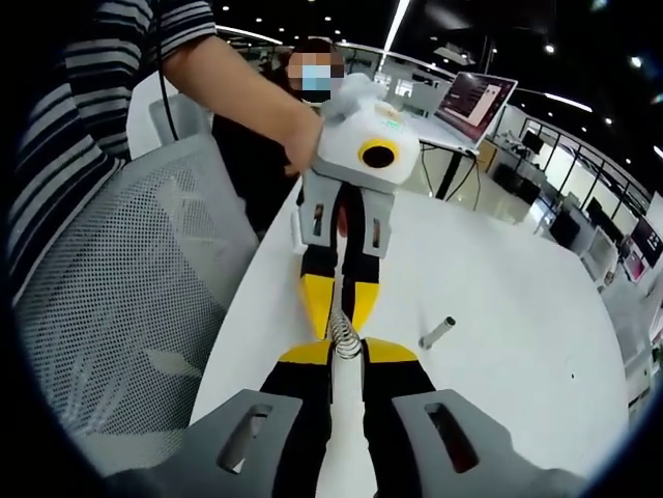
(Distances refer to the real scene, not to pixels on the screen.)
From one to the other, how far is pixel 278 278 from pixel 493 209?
3529mm

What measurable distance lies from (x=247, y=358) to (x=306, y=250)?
0.420ft

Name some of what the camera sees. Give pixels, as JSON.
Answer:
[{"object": "small steel spring", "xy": [345, 335]}]

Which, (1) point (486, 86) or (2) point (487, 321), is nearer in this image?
(2) point (487, 321)

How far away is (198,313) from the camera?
19.7 centimetres

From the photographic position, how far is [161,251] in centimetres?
15.9

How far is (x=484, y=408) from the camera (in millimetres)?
163

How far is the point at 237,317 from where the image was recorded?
212 mm

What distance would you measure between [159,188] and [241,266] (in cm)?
15.1

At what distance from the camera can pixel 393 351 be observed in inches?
3.45

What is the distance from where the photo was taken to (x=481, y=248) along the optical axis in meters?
0.40

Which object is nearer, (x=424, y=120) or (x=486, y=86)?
(x=486, y=86)

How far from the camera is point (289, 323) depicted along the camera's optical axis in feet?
0.73

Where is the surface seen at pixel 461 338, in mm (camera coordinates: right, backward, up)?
(157, -237, -121)

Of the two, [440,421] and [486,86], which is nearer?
[440,421]

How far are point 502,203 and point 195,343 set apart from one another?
4214 millimetres

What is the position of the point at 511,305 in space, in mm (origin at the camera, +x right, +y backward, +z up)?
(302, -292, -106)

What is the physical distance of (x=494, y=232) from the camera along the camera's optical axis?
0.47 m
